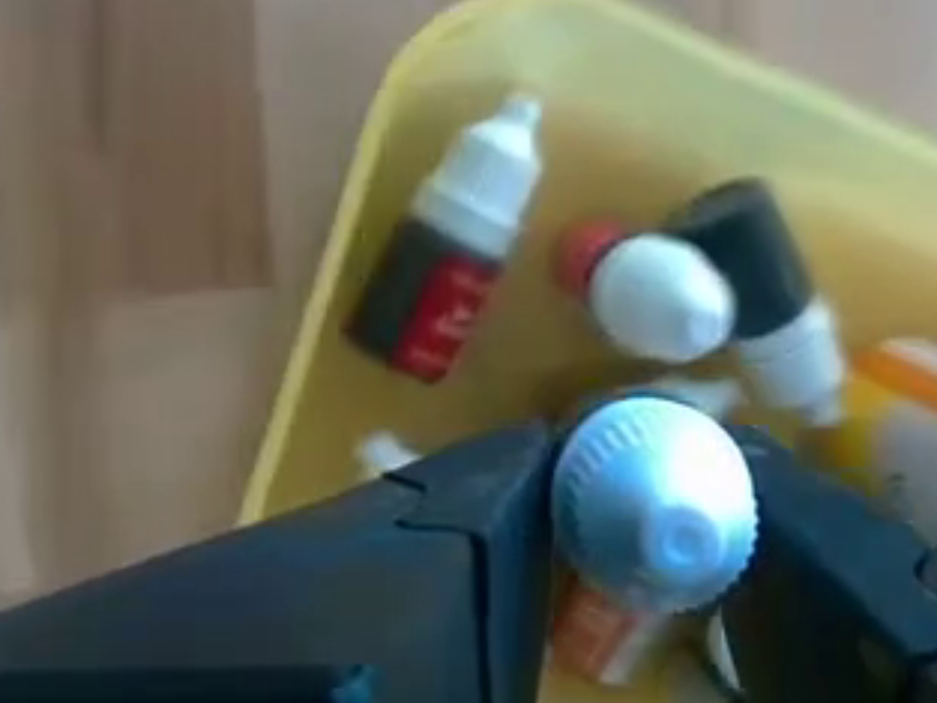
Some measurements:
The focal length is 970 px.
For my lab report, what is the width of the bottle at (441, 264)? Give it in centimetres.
~1.7 cm

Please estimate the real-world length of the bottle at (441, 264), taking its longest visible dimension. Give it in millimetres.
~50 mm

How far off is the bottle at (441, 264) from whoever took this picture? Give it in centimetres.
~15.6 cm

